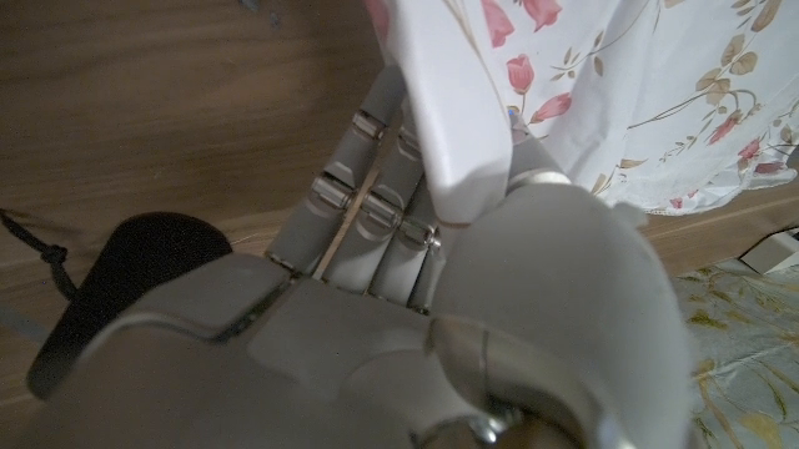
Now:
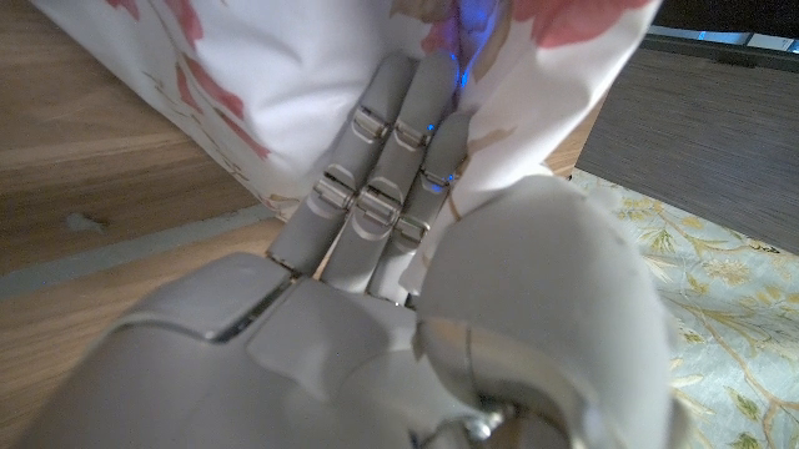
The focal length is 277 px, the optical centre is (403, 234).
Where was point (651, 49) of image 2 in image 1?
out of view
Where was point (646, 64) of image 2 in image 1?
out of view
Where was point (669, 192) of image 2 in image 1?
out of view
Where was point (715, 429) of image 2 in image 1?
out of view
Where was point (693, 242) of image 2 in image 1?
out of view
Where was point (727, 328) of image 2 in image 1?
out of view
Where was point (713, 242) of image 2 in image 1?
out of view
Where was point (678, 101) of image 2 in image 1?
out of view
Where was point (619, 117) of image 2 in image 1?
out of view
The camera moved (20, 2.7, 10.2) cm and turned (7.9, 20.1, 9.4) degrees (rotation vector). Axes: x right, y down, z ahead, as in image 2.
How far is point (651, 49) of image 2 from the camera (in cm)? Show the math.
Same point in image 1: out of view, so can't triangulate
Estimated depth ~ 142.3 cm
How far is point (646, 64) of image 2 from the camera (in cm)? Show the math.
Same point in image 1: out of view, so can't triangulate
Estimated depth ~ 145.5 cm
